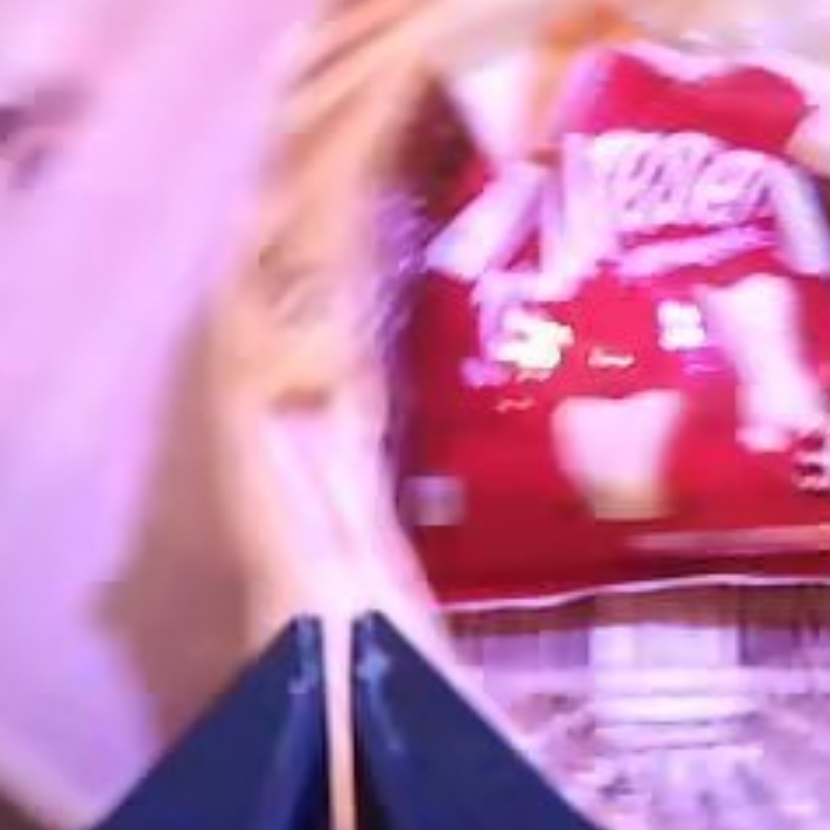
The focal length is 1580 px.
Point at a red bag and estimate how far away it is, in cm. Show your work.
Pixel: (635, 379)
Edges: (656, 50), (690, 581)
Apparent span = sqrt((690 - 656)**2 + (581 - 50)**2) = 532 px
Actual span ~ 10.8 cm
Distance = focal length * actual span / apparent span = 1580 * 10.8 / 532 = 32.1 cm
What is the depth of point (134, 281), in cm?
37.7
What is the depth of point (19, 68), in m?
0.40
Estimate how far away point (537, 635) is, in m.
0.33
